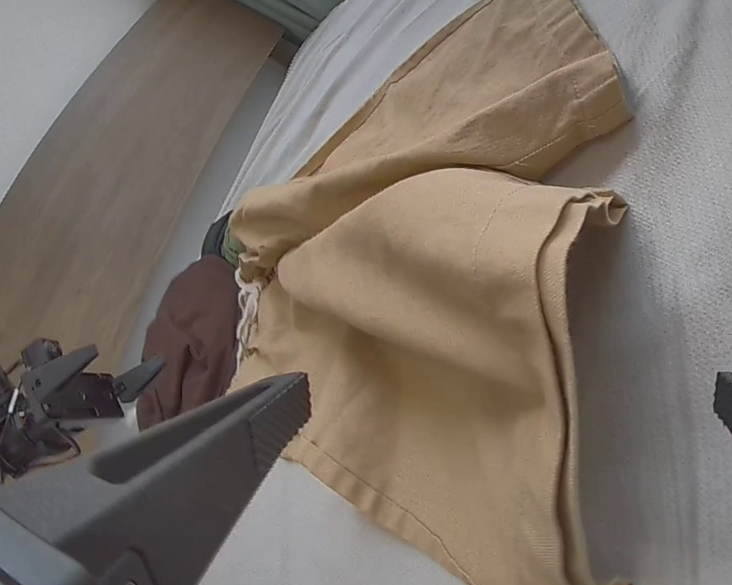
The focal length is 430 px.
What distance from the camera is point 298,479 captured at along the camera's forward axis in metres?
0.327

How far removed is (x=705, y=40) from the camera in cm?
12.3

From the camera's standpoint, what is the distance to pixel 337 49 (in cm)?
79.6

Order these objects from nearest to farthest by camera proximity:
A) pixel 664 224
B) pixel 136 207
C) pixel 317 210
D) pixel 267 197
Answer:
1. pixel 664 224
2. pixel 317 210
3. pixel 267 197
4. pixel 136 207

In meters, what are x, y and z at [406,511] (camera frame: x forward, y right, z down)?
(0.214, 0.015, 0.107)

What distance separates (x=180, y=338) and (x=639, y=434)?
0.571 meters

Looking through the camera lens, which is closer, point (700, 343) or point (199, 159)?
point (700, 343)

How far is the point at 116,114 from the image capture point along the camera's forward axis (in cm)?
105.3

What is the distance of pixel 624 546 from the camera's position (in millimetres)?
121

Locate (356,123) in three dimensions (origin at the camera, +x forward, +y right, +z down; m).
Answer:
(0.468, -0.017, -0.184)

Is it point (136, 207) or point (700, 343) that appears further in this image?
point (136, 207)

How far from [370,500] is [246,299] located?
0.975ft

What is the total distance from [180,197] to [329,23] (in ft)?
2.074

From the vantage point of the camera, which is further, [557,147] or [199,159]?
[199,159]

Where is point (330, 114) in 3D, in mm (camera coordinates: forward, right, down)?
(597, -60, -246)

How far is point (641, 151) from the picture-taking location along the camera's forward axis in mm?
146

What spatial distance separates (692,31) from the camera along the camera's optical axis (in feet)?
0.423

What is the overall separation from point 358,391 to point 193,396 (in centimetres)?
37.1

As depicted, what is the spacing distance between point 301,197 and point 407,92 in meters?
0.142

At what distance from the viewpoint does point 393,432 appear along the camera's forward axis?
237 mm

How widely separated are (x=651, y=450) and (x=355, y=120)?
1.436 ft

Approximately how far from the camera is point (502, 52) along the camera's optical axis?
10.07 inches

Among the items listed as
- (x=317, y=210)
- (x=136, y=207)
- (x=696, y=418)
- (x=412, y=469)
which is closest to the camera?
(x=696, y=418)
